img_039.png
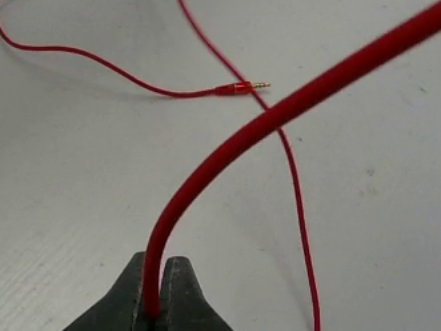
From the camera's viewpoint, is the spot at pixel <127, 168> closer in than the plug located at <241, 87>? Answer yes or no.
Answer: Yes.
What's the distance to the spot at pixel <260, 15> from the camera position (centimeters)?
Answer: 42.8
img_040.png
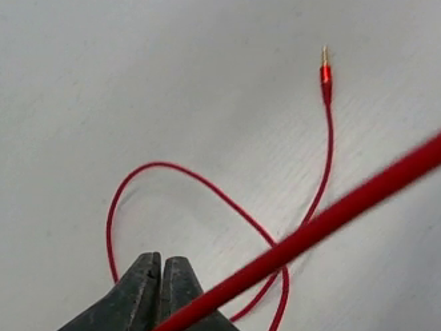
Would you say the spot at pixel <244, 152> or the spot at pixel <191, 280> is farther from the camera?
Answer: spot at pixel <244, 152>
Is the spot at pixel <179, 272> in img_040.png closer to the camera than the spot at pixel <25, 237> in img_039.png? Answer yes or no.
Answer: Yes.
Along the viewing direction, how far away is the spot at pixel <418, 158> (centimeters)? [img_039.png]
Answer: 35.2
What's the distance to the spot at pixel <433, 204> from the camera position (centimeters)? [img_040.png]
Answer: 31.2
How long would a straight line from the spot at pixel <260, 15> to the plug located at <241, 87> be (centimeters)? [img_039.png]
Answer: 9.1
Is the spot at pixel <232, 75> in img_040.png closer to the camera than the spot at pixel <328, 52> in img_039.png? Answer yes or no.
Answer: Yes.
